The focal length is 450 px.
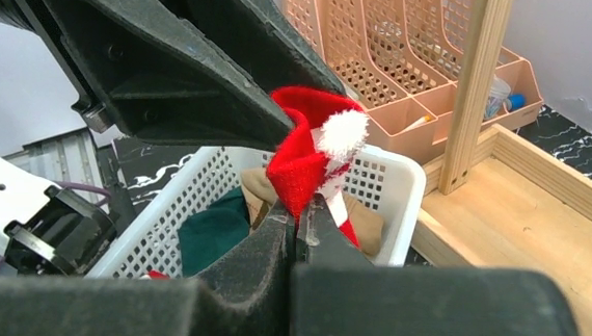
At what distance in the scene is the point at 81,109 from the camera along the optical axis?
0.623ft

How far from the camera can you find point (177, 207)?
50.4cm

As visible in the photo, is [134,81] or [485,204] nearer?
[134,81]

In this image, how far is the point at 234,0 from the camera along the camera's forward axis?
161mm

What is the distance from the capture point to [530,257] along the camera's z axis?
1.765ft

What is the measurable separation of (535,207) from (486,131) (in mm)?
127

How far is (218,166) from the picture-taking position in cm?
56.6

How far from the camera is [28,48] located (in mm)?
626

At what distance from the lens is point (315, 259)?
8.8 centimetres

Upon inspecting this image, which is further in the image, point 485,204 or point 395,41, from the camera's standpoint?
point 395,41

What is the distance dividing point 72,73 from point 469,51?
15.64 inches

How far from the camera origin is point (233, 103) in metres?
0.16

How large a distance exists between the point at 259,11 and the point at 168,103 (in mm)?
54

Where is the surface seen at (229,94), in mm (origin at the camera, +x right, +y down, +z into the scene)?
(-22, -25, 153)

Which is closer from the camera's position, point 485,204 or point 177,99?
point 177,99

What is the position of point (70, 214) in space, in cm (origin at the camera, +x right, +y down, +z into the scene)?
(-21.0, 4.3, 43.3)

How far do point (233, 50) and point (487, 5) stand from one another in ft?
1.10

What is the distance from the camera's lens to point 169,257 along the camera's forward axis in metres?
0.50

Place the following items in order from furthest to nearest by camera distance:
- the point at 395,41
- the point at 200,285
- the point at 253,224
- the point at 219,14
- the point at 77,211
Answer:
1. the point at 395,41
2. the point at 253,224
3. the point at 77,211
4. the point at 219,14
5. the point at 200,285

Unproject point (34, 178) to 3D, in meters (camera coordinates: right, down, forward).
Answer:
(-0.241, 0.009, 0.431)

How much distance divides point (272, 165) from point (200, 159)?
0.42 m

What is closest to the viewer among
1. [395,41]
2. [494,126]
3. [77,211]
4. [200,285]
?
[200,285]

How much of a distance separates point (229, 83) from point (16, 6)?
4.27 inches
